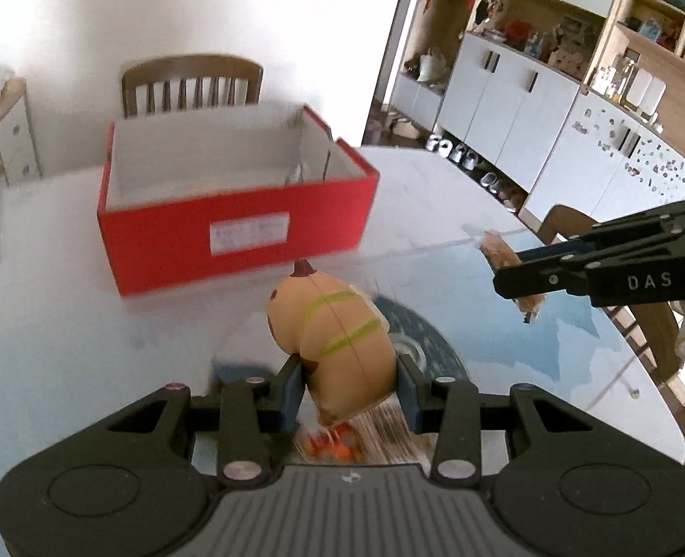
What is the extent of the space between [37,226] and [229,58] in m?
0.853

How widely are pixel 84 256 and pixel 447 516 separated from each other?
17.32 inches

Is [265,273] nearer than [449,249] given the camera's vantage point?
Yes

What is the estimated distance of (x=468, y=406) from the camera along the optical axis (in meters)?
0.086

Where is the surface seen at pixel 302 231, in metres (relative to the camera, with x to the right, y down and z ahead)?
(-0.042, -0.049, 0.377)

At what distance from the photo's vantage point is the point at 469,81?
219.3 cm

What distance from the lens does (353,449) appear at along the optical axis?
258 millimetres

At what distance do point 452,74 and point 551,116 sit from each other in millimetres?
887

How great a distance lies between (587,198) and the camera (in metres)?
1.704

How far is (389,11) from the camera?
3.536 ft

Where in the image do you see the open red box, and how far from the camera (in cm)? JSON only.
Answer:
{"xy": [237, 224], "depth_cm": 32.8}

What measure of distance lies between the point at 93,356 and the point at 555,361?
0.494 metres

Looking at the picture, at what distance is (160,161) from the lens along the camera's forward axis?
438 mm

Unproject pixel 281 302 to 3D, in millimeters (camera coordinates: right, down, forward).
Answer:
(-27, 11, 158)

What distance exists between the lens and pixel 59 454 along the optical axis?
0.171 ft

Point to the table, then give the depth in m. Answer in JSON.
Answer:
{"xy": [62, 336], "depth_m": 0.274}

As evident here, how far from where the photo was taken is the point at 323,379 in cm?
13.6

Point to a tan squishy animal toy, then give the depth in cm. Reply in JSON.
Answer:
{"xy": [334, 336], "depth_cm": 13.9}

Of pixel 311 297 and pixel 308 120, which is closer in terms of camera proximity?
pixel 311 297

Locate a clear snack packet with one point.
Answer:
(500, 258)
